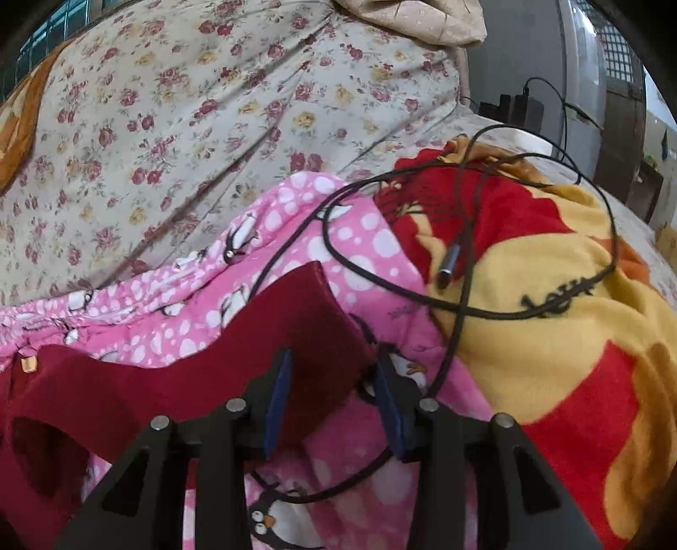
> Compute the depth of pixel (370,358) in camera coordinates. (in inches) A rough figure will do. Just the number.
4
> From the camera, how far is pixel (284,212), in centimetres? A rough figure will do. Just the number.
23
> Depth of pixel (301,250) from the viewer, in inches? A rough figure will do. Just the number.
7
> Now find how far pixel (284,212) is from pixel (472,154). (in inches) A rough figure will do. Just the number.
7
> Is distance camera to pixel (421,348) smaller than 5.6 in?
yes
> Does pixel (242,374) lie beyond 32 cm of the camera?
no
